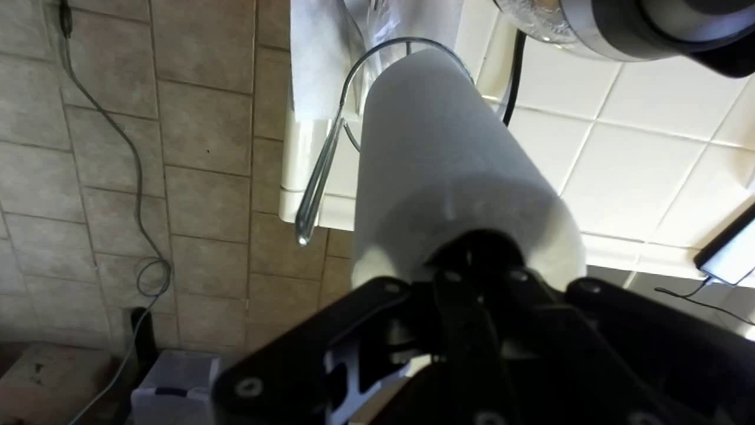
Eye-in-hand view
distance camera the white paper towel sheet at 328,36 0.448 meters.
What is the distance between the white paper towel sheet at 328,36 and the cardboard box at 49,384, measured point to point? 2.125 meters.
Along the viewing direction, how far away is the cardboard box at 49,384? 1.826 meters.
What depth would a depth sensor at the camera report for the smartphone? 0.612 meters.
